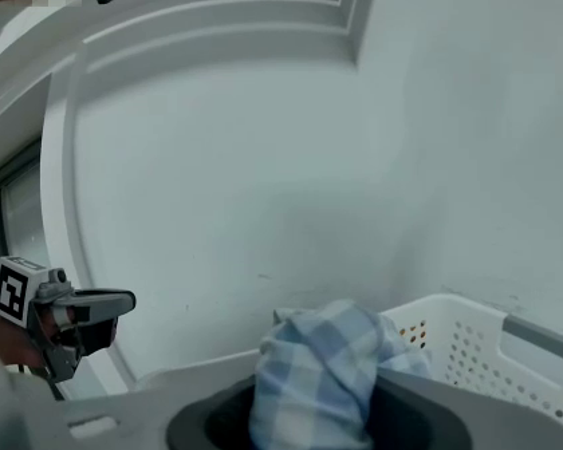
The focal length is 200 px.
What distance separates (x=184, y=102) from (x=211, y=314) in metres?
0.62

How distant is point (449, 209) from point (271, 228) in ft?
1.46

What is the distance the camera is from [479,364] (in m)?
0.12

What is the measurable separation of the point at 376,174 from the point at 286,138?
0.29 meters

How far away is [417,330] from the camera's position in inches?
7.03

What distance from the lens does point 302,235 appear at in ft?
1.91

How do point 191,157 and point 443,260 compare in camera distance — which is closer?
point 443,260

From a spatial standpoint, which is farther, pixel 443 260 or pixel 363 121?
pixel 363 121

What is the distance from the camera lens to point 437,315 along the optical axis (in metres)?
0.18

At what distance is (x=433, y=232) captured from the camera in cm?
39.0

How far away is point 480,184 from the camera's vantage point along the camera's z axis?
262 mm

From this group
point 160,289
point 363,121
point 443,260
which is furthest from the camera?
point 363,121

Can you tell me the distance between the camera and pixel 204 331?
1.802 ft

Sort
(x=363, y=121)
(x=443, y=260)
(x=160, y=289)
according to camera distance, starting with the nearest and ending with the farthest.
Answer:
(x=443, y=260), (x=160, y=289), (x=363, y=121)

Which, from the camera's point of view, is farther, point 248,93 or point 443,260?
point 248,93

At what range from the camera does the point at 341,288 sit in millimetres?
587

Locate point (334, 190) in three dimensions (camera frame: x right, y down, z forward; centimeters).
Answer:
(15.4, -10.5, 59.3)

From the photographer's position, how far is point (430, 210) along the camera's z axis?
394mm

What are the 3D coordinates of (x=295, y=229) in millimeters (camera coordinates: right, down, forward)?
(39, 13, 580)

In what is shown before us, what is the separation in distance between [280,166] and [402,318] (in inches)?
19.68

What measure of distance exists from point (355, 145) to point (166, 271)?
67.2cm

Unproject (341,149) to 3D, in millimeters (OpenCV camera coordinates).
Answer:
(174, -237, 599)

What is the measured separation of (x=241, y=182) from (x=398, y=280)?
0.54 m
